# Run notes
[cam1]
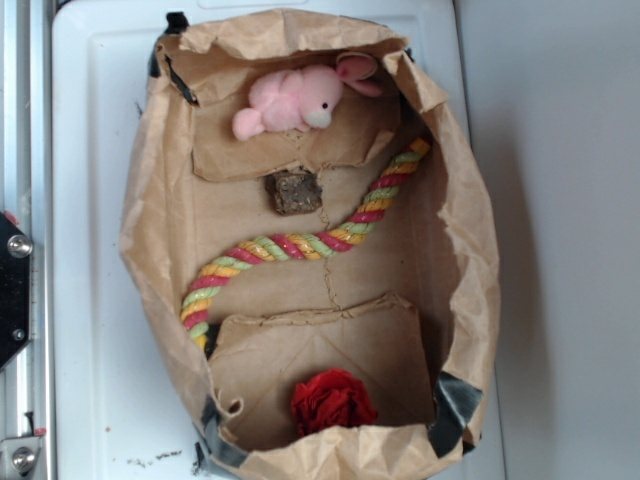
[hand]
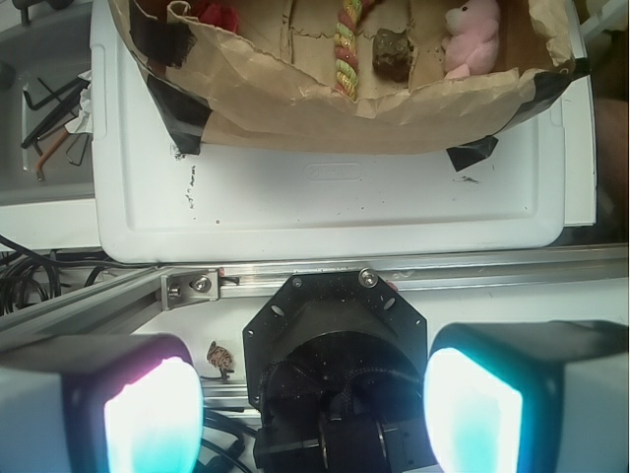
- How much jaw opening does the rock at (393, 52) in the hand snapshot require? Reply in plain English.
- I'd put it at 0.032 metres.
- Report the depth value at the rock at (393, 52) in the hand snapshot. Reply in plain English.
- I'd estimate 0.261 metres.
